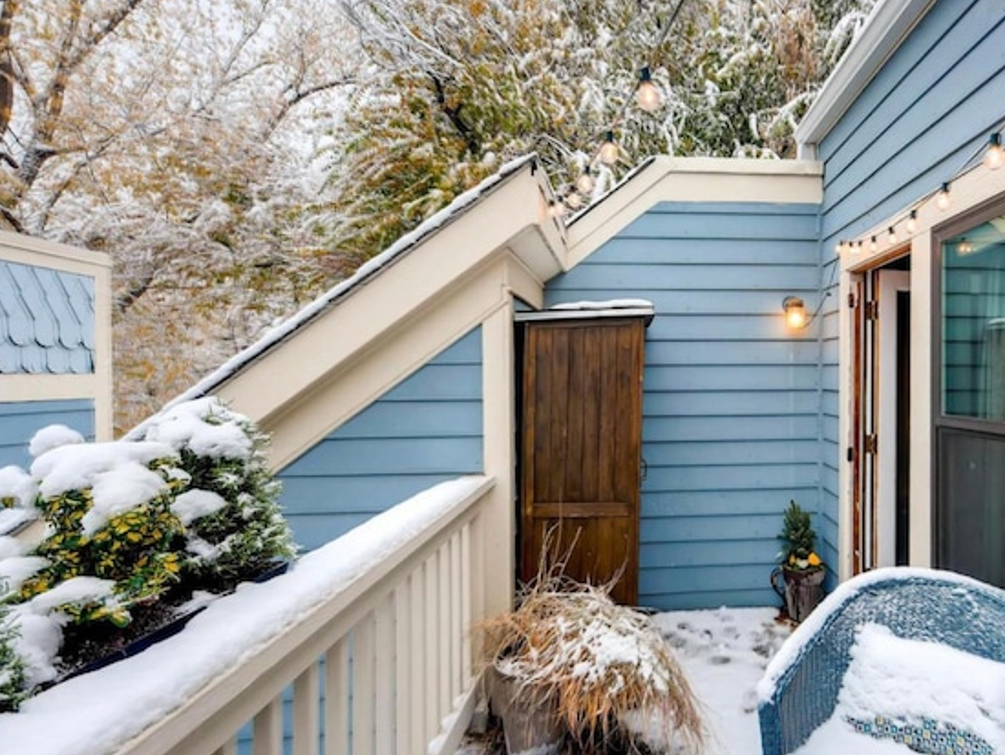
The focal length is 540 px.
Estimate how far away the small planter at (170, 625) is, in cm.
71.6
